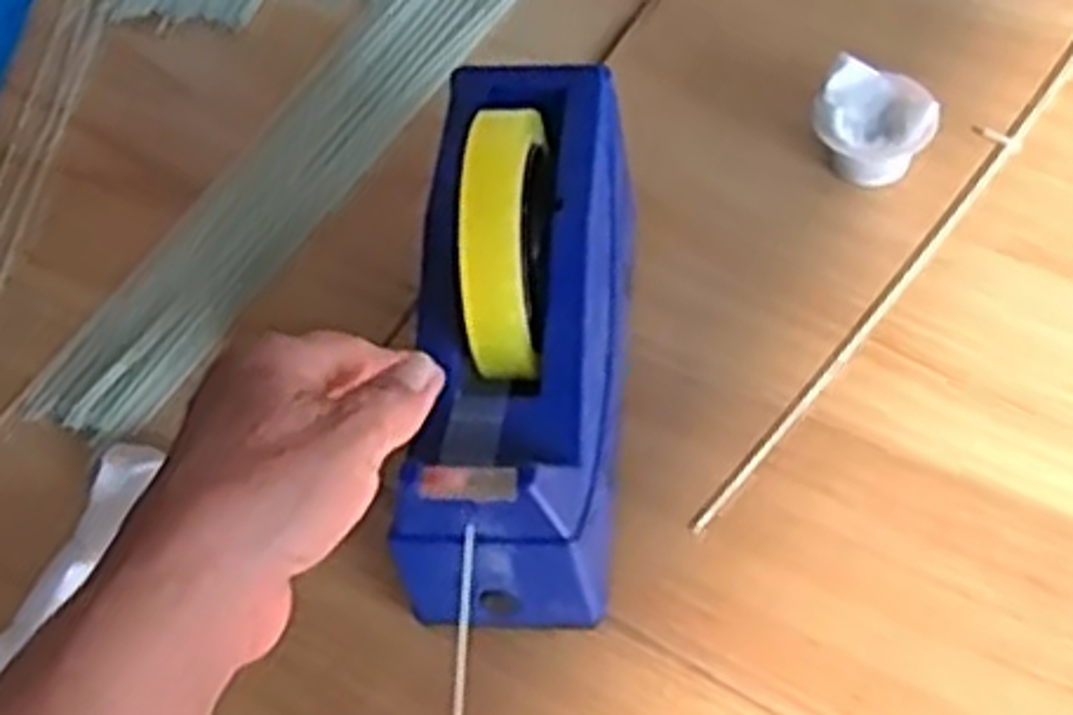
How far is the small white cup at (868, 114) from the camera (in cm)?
60.7
